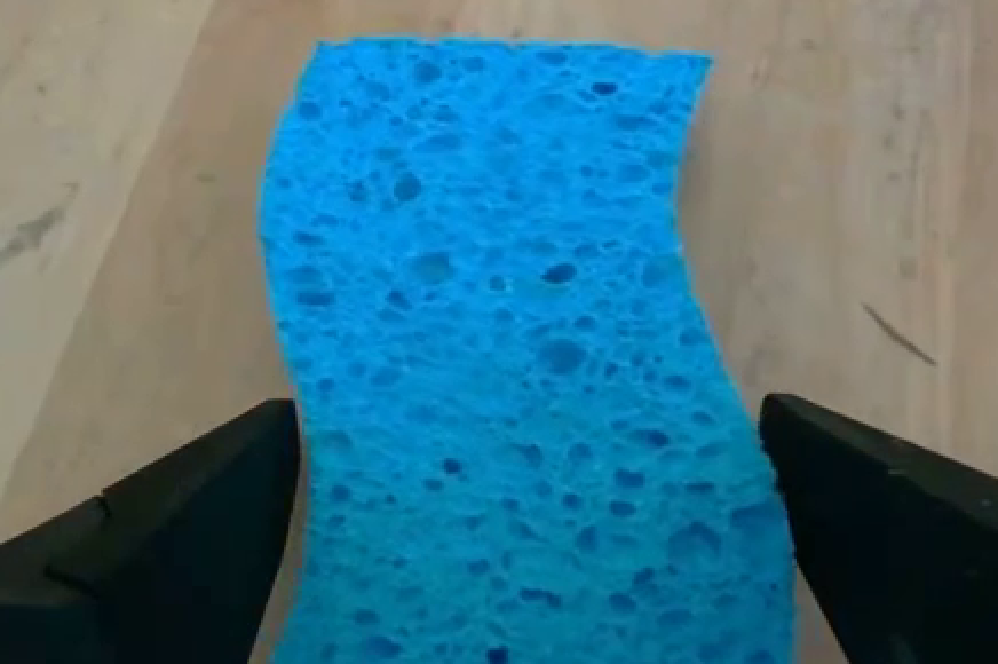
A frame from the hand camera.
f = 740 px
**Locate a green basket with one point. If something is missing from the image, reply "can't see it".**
can't see it

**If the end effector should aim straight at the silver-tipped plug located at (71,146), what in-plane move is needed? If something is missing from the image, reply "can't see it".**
can't see it

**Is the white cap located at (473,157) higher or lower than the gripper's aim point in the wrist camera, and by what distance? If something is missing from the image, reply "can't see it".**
can't see it

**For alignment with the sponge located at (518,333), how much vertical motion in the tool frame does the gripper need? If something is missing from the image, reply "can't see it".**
That's 0.015 metres up, gripper frame.

